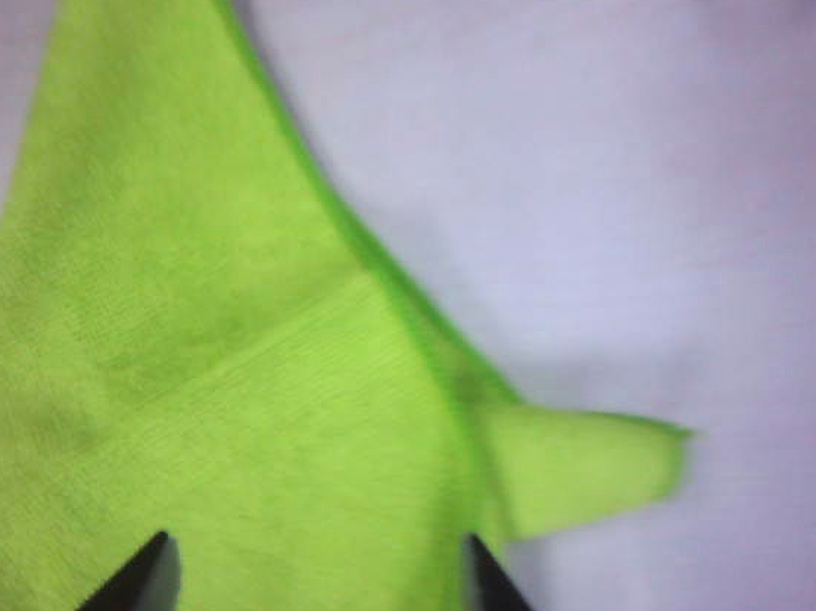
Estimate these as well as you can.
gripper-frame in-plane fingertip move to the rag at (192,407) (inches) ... 1.7 left / 1.5 down
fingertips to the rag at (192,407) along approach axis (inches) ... 2.9
